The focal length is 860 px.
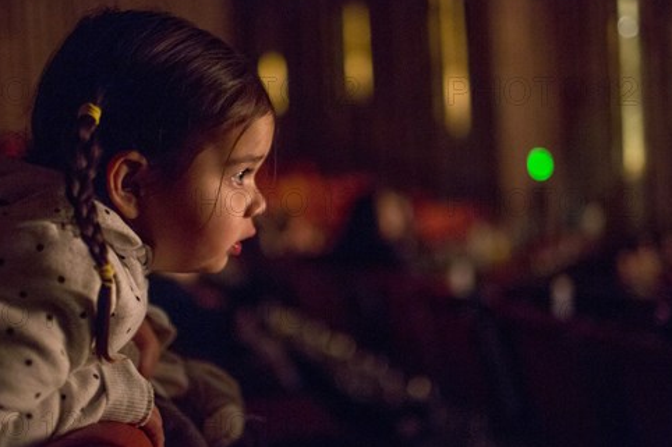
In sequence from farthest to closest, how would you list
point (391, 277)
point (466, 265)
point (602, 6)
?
point (602, 6) > point (466, 265) > point (391, 277)

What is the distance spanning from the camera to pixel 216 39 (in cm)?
92

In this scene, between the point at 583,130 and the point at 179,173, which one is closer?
the point at 179,173

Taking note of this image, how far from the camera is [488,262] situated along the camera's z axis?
5.52 metres

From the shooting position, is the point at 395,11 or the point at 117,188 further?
the point at 395,11

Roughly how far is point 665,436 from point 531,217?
456 centimetres

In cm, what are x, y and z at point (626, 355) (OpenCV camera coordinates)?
(69, 31, 204)

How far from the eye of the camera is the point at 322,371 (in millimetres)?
3822

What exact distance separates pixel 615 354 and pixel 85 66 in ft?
5.27

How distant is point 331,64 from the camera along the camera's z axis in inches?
299

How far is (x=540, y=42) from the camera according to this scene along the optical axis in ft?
21.6

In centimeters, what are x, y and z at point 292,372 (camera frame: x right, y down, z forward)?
(-18, 61, 349)

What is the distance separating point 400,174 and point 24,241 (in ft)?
21.7

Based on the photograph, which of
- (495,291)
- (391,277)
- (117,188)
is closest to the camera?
(117,188)

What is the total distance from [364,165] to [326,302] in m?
3.63

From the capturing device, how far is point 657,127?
6108mm

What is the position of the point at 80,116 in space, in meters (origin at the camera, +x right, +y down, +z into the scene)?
(-0.24, -0.10, 0.81)

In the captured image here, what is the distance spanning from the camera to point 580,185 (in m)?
6.56

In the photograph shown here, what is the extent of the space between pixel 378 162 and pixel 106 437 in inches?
265

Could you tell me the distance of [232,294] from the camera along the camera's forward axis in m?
4.04

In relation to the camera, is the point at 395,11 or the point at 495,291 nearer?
the point at 495,291

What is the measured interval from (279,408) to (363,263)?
198 cm

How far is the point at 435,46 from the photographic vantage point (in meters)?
6.86
